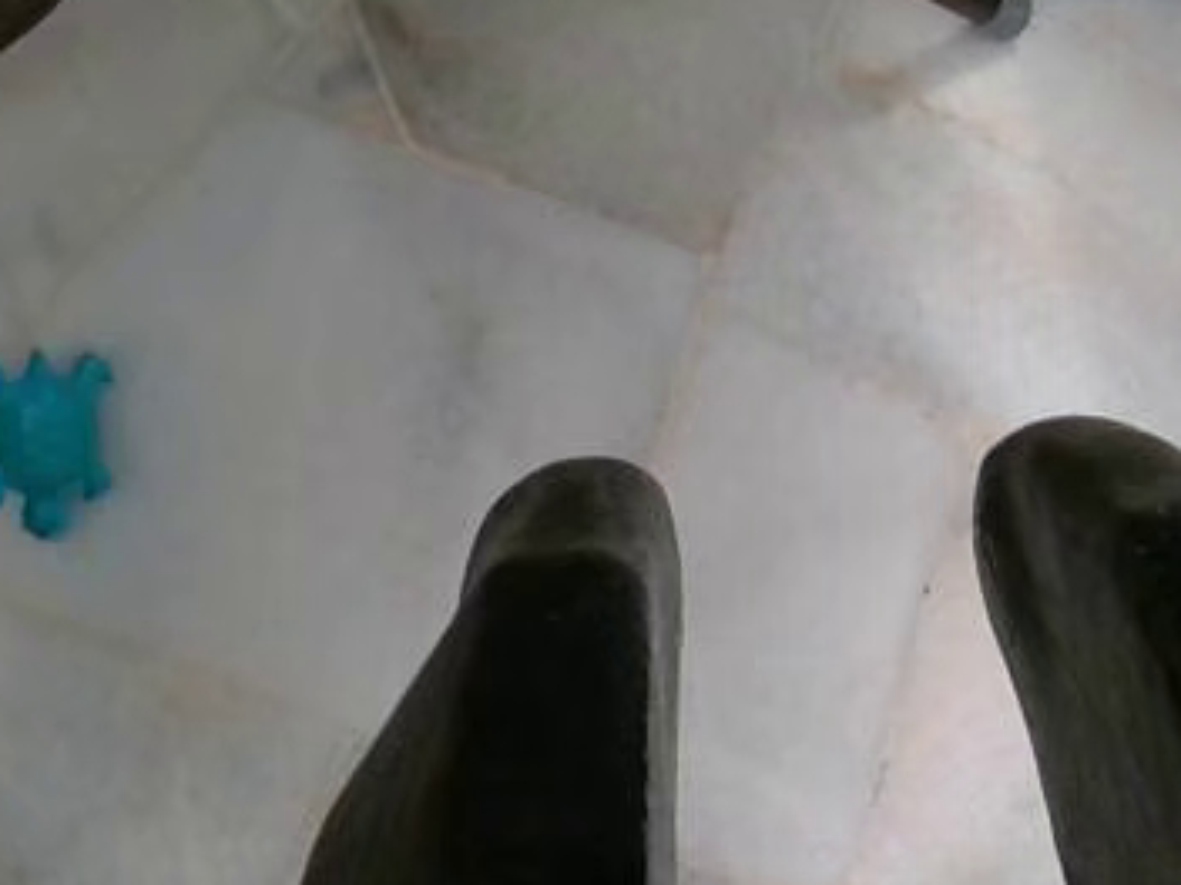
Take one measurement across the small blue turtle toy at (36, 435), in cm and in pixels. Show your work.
Physical span ≈ 9.2 cm
Edges: (36, 350), (36, 538)
Span in pixels = 538 - 350 = 188 px
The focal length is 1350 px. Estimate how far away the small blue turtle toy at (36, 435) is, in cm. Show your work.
Depth = focal length × physical span / span in pixels = 1350 × 9.2 / 188 = 66.1 cm
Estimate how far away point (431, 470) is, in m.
0.673
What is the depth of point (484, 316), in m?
0.687
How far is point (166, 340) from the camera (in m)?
0.679
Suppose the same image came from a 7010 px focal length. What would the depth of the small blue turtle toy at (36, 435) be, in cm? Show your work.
Depth = focal length × physical span / span in pixels = 7010 × 9.2 / 188 = 343.0 cm
